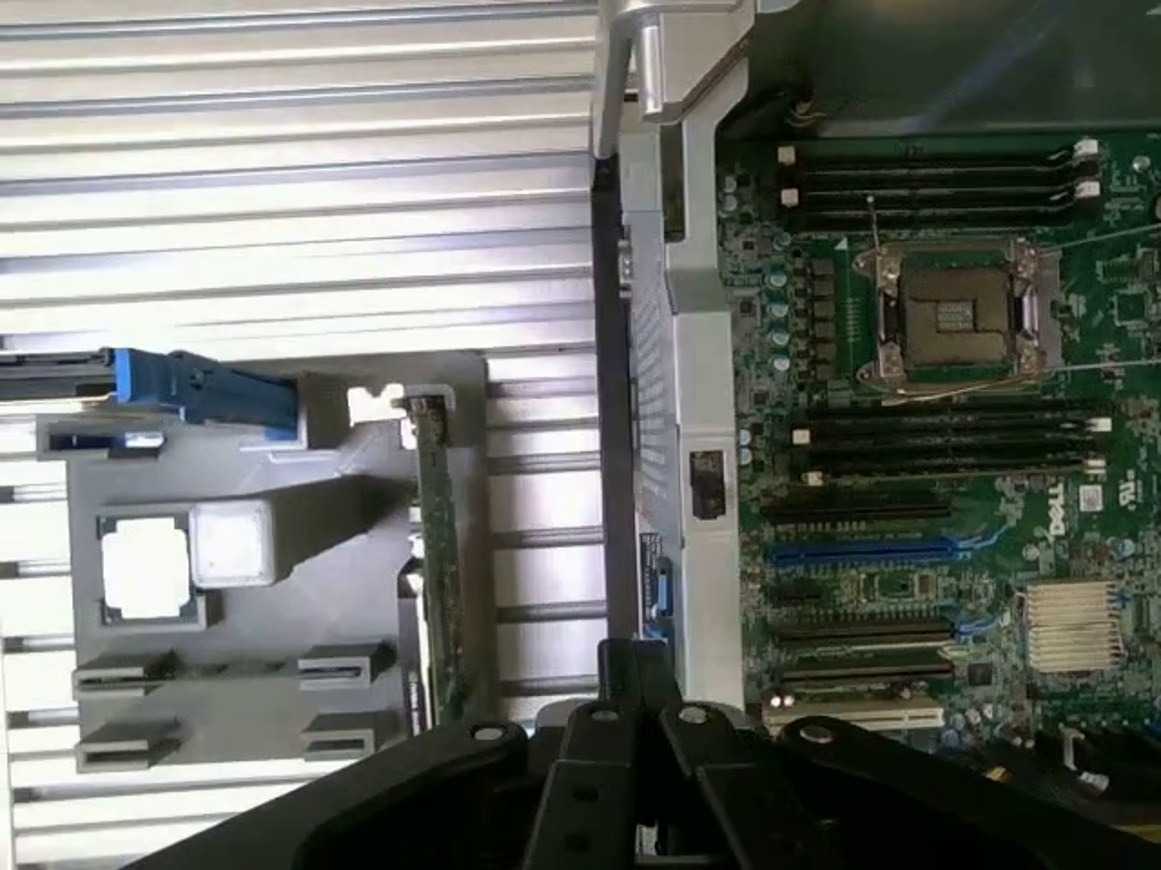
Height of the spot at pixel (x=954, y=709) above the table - 1.6 centimeters
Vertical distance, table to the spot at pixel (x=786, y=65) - 8.6 centimeters
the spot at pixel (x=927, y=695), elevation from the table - 1.6 centimeters
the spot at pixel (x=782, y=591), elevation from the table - 1.8 centimeters
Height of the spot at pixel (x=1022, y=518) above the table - 1.6 centimeters
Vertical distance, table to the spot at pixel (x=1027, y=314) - 2.3 centimeters
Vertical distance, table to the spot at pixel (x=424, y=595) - 8.1 centimeters
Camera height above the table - 37.4 centimeters
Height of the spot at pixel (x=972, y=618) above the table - 1.7 centimeters
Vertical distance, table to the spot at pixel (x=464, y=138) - 0.0 centimeters
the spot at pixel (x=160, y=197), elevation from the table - 0.0 centimeters
